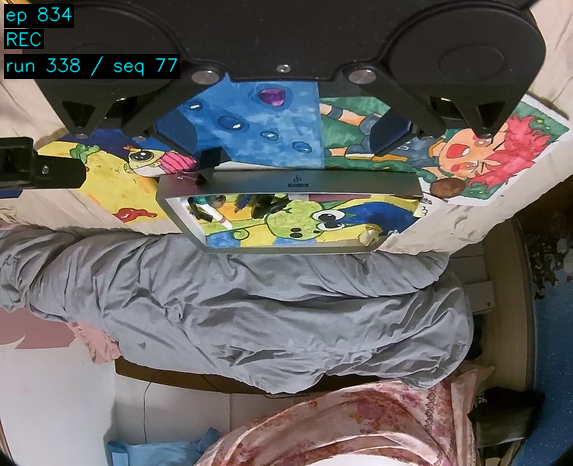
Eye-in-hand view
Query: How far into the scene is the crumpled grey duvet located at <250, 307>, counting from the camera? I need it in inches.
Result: 23.6 inches
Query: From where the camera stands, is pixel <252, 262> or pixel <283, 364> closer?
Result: pixel <252, 262>
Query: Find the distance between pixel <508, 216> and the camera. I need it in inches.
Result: 17.7 inches
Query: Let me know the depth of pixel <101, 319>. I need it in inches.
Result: 20.6 inches
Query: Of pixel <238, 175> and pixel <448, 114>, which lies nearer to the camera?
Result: pixel <448, 114>
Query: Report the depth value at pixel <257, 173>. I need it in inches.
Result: 13.1 inches
